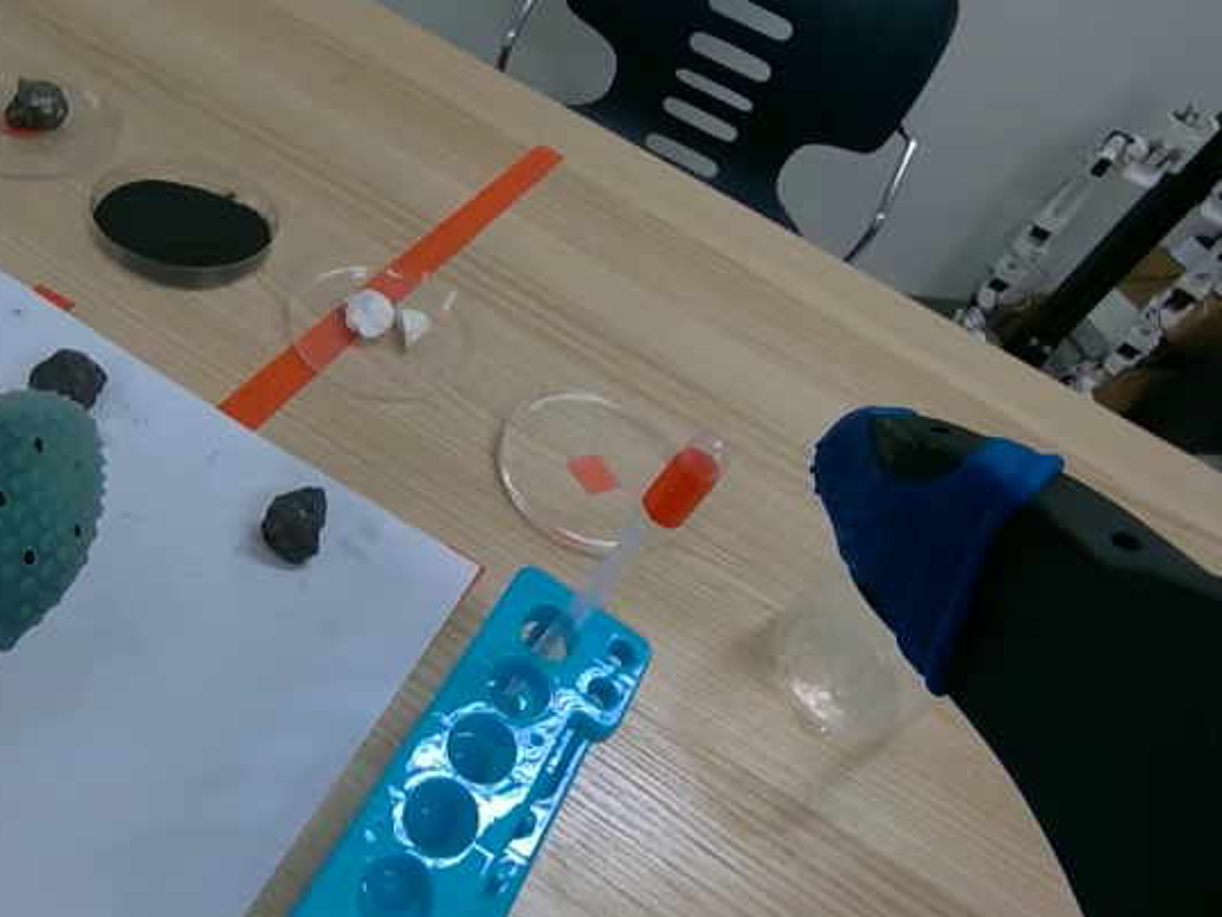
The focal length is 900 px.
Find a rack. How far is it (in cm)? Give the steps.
Pixel: (474, 783)
Endpoints: (393, 761), (536, 857)
Size in pixels = sqrt((536 - 393)^2 + (857 - 761)^2) = 172 px
Real size: about 4.7 cm
Depth = focal length * real size / size in pixels = 900 * 4.7 / 172 = 24.6 cm
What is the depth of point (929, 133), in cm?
165.0
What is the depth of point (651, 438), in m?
0.450
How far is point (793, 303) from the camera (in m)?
0.570
